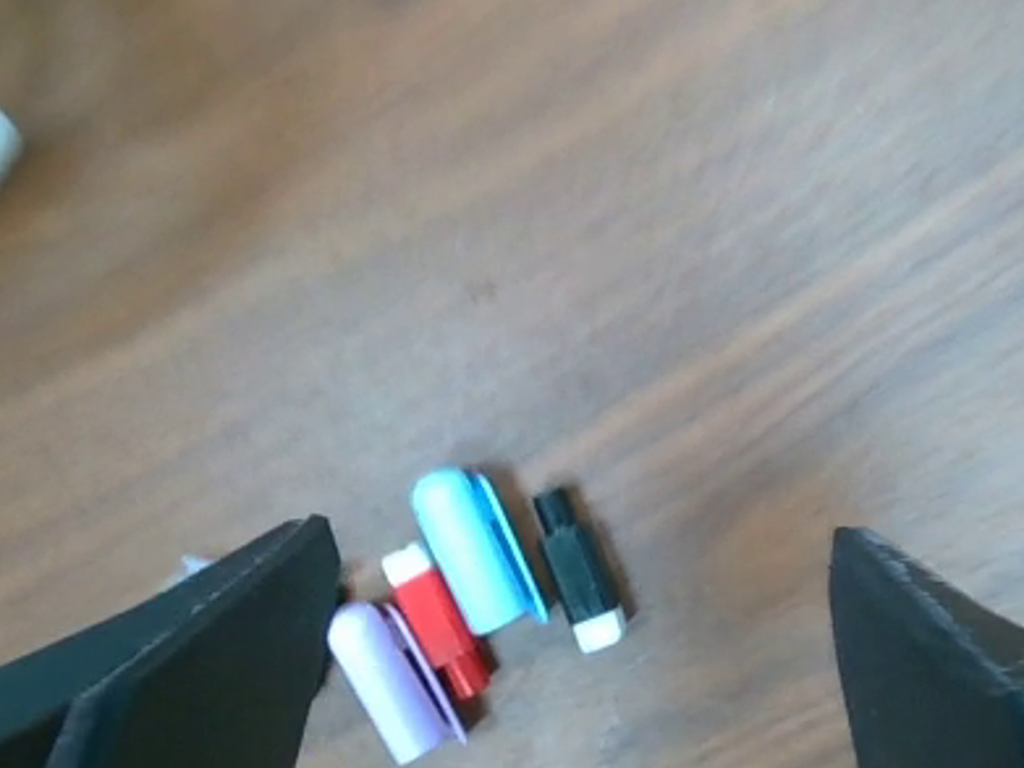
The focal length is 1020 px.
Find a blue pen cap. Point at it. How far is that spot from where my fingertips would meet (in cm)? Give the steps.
Where the fingertips would meet: pixel (578, 549), depth ≈ 14.8 cm
Blue pen cap: pixel (464, 528), depth ≈ 24.6 cm
Forward = object depth - fingertip depth = 24.6 - 14.8 = 9.8 cm
Right of the fingertips ≈ -3.3 cm
Down from the fingertips ≈ 1.1 cm
Distance = sqrt(forward^2 + right^2 + down^2) = sqrt(9.8^2 + (-3.3)^2 + 1.1^2) = 10.4 cm
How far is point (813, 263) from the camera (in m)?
0.253
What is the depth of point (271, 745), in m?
0.122
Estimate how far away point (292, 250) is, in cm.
27.2
